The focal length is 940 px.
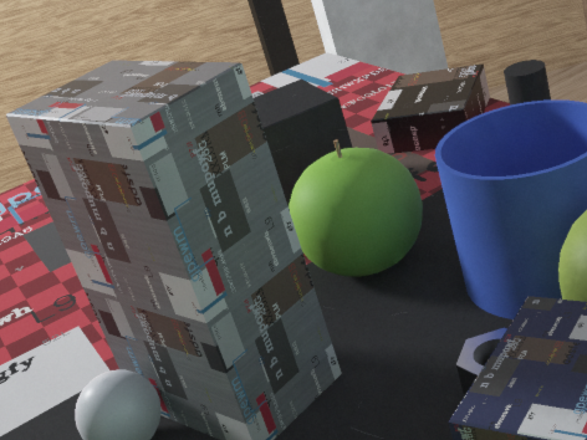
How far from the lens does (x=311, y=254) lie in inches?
20.63

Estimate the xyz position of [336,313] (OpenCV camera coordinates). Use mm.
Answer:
(24, 52, 517)

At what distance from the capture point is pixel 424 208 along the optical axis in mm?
596

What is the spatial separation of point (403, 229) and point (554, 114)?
101mm

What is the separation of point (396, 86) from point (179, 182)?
0.38 metres

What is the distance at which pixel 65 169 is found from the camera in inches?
16.22

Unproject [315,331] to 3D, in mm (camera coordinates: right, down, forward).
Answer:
(10, 53, 448)

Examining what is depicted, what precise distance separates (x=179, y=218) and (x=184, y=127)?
0.04 metres

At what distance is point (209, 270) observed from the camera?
15.60 inches

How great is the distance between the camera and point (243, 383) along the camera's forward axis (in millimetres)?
418

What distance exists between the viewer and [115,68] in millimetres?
441

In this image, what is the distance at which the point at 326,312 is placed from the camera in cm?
52.1

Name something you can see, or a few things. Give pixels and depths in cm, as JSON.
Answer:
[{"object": "box", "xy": [183, 241], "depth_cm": 38.4}, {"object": "ball", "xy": [117, 412], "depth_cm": 43.9}, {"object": "mug", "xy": [536, 206], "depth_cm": 42.8}]

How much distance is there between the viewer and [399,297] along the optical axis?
51.3 centimetres
